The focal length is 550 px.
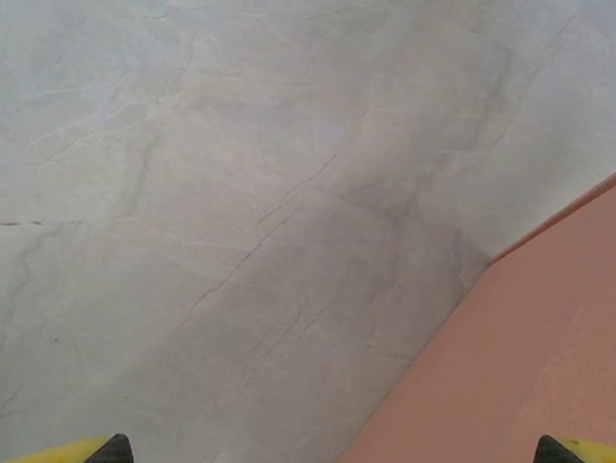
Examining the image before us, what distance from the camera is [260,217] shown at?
0.231 m

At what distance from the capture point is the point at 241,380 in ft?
0.650

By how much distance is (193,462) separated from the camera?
18.2 cm

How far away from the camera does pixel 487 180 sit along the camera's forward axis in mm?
276

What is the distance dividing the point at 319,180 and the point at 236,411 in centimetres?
10.7

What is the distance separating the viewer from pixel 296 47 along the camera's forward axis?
0.281 meters

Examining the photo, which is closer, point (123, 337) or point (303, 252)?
point (123, 337)

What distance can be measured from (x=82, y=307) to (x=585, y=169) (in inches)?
10.34

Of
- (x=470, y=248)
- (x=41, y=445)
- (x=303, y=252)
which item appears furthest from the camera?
(x=470, y=248)

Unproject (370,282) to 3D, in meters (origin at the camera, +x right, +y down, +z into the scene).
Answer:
(0.026, 0.021, 0.231)

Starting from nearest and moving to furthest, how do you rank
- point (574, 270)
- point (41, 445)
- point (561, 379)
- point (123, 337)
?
point (561, 379) → point (574, 270) → point (41, 445) → point (123, 337)

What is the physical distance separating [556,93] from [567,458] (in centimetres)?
29.3

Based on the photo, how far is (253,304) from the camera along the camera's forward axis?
21.3cm

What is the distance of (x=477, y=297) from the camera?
0.209 meters

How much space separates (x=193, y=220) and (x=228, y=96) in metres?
0.066

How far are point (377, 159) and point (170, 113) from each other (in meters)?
0.096

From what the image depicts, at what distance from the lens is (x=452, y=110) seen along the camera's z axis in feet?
0.958

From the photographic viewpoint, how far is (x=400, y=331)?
0.736 ft

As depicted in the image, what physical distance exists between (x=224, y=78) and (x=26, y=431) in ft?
0.547

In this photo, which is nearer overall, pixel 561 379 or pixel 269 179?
pixel 561 379

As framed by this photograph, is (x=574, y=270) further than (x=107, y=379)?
No

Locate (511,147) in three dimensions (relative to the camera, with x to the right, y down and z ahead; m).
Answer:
(0.108, -0.045, 0.292)

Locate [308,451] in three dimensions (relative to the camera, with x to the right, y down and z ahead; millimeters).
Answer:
(0, 78, 193)
